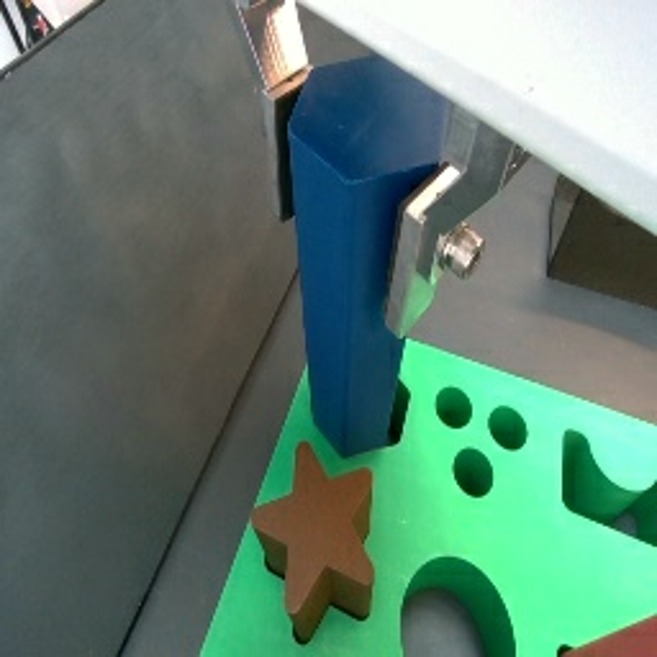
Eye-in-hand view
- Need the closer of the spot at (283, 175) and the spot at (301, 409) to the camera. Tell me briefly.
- I'd say the spot at (283, 175).
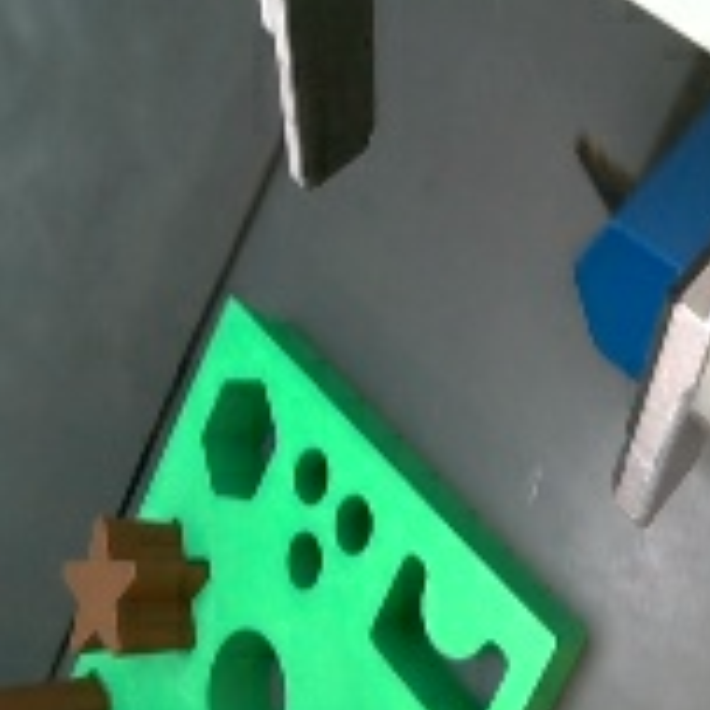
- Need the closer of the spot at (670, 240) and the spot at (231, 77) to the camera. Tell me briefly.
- I'd say the spot at (670, 240).
